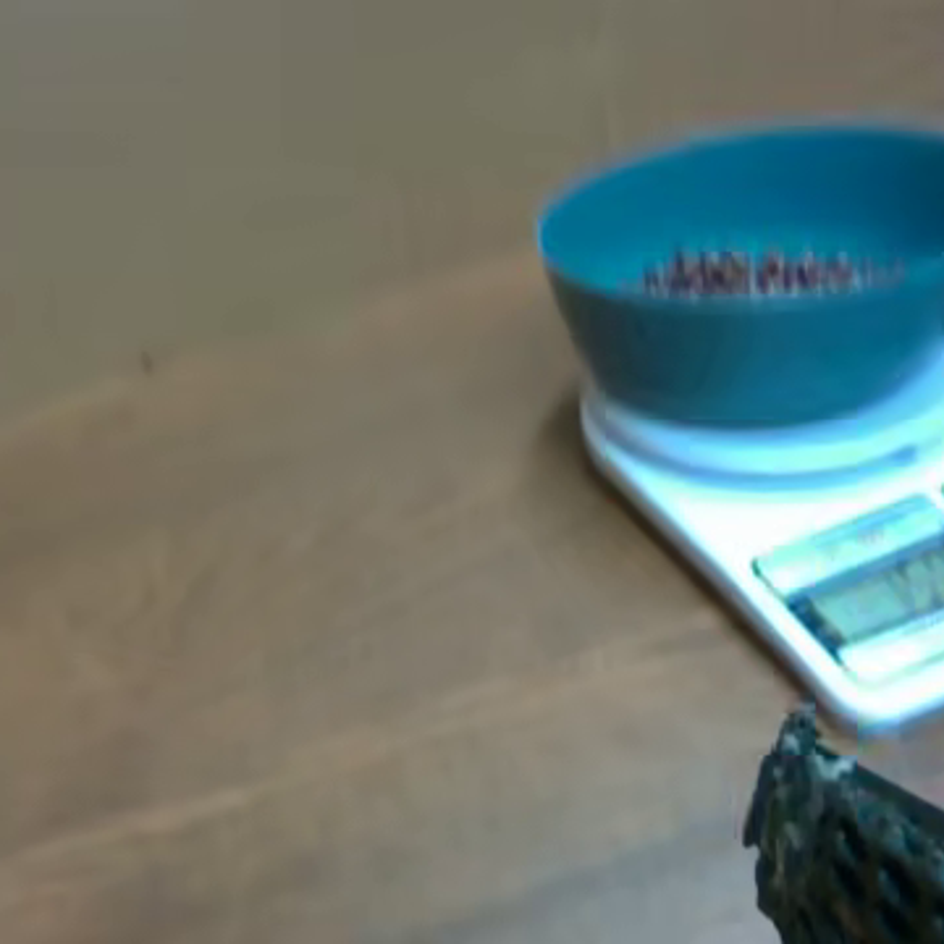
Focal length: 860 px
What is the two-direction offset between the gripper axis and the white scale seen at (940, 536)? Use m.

0.189 meters to the right, 0.066 meters down.

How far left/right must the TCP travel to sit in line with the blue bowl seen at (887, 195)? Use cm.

22.1 centimeters to the right.

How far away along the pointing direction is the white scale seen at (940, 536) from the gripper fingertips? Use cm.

16.7 centimeters.

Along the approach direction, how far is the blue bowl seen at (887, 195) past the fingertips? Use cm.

29.8 centimeters.

